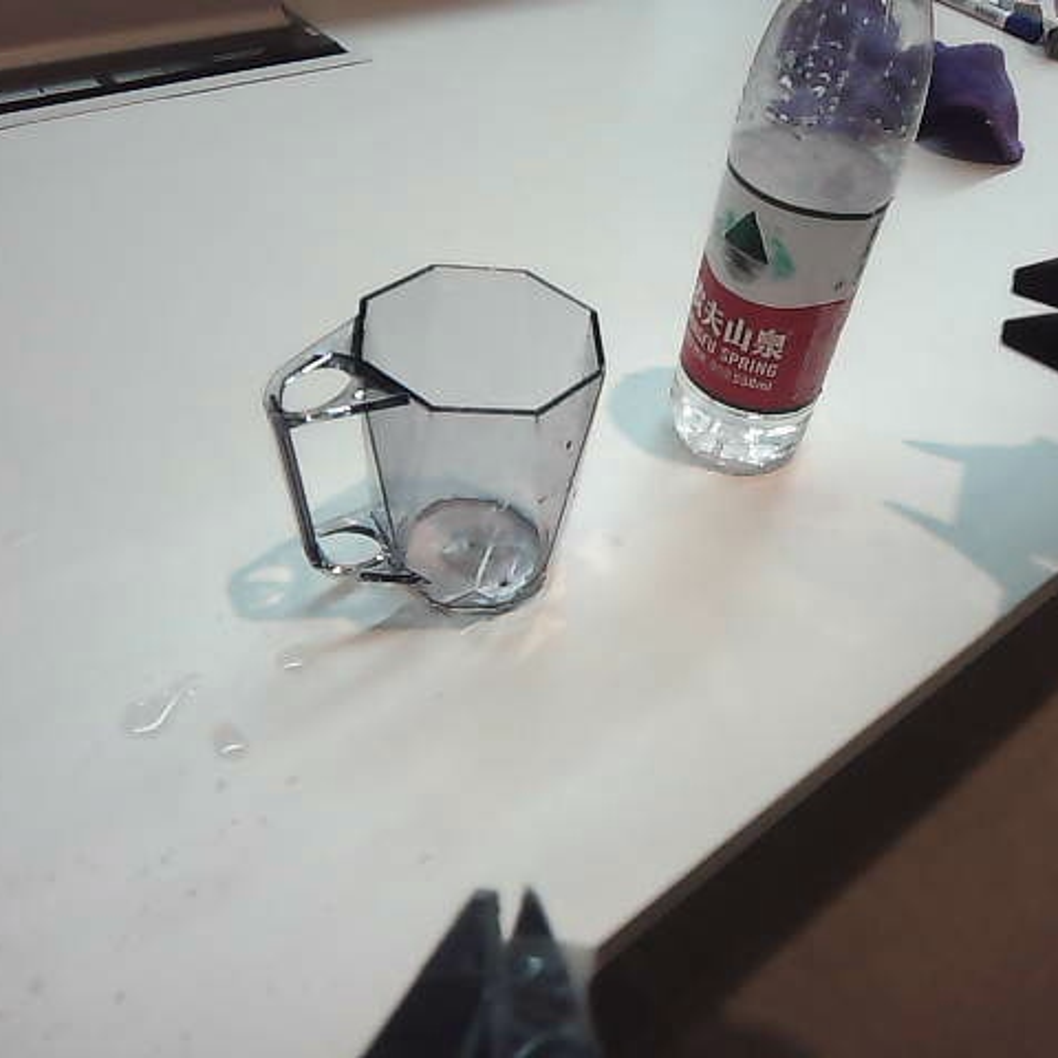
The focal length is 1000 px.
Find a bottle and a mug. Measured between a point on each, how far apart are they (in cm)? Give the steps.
Bottle: at (836, 89), depth ≈ 32.3 cm
Mug: at (468, 364), depth ≈ 35.4 cm
Gap across the image ≈ 14.8 cm
Depth gap = 35.4 − 32.3 = 3.1 cm
Straight-line distance = √(gap across the image² + depth gap²) = √(14.8² + 3.1²) = 15.1 cm
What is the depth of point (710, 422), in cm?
42.6
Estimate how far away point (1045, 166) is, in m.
0.704
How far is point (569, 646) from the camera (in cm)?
36.3
